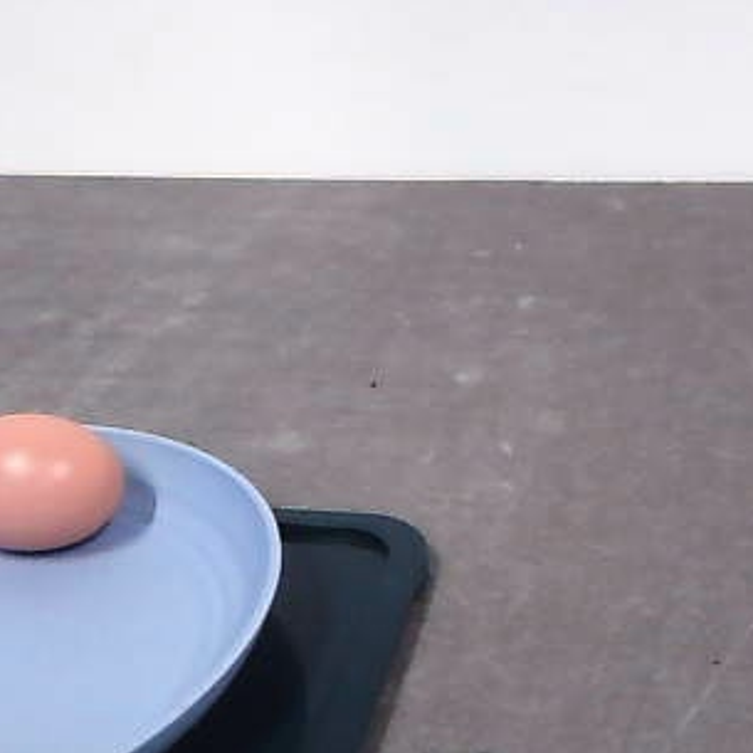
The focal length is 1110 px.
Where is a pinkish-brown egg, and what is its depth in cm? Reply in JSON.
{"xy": [30, 482], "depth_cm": 33.5}
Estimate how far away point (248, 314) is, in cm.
54.9
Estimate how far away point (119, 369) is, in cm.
50.1
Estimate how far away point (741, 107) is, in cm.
67.7
